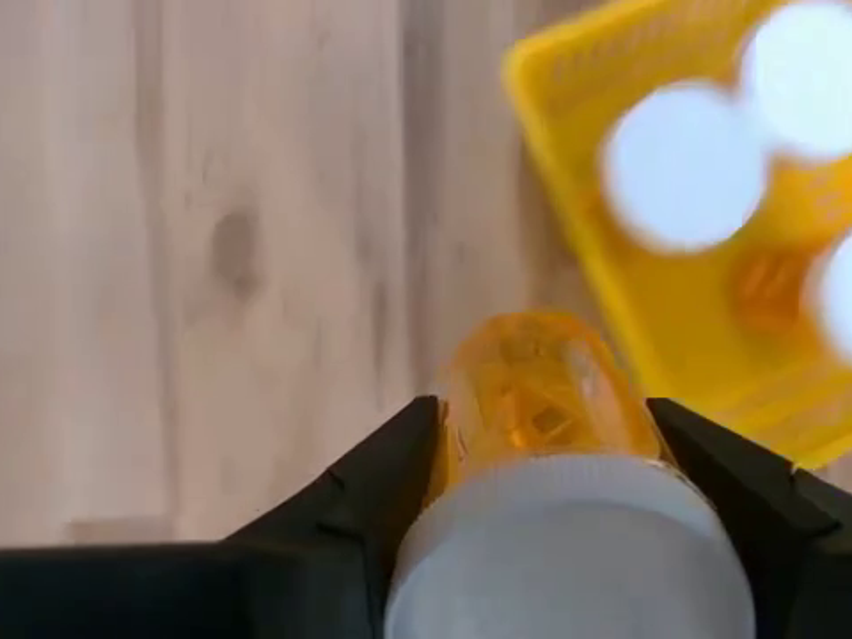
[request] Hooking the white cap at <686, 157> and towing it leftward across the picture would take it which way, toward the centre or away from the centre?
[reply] Toward the centre.
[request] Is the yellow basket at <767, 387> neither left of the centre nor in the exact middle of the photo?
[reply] Yes.
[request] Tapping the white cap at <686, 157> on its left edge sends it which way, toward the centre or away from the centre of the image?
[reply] Away from the centre.
